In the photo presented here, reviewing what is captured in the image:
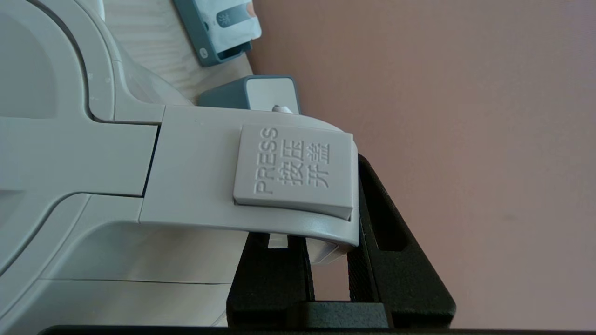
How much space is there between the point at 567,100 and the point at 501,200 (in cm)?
16.3

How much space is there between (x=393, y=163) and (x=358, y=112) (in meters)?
0.104

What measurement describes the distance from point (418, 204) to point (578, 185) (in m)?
0.210

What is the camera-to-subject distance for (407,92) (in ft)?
1.393

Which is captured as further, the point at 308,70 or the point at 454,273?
the point at 454,273

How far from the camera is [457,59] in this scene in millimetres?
376

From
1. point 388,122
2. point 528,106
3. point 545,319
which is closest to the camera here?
point 528,106

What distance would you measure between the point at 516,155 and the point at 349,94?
247 mm

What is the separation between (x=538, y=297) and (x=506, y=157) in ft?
0.933

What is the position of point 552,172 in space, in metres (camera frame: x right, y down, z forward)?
(0.343, 0.005, 0.402)

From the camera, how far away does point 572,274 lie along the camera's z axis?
46.5cm

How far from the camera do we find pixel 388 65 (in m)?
0.415

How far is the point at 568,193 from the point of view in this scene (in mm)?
407

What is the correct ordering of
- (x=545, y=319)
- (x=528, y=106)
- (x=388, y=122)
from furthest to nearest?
(x=545, y=319)
(x=388, y=122)
(x=528, y=106)

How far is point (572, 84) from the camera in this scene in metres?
0.343

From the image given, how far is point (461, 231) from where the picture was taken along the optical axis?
51.2cm

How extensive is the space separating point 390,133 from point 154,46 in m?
0.345

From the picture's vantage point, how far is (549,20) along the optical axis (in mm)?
321

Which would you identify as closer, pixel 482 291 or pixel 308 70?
pixel 308 70

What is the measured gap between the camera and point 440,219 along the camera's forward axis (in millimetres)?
515

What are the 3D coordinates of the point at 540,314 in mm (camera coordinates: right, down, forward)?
(430, 259, 528)

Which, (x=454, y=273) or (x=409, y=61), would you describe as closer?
(x=409, y=61)

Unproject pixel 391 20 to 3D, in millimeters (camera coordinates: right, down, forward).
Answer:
(119, -192, 383)
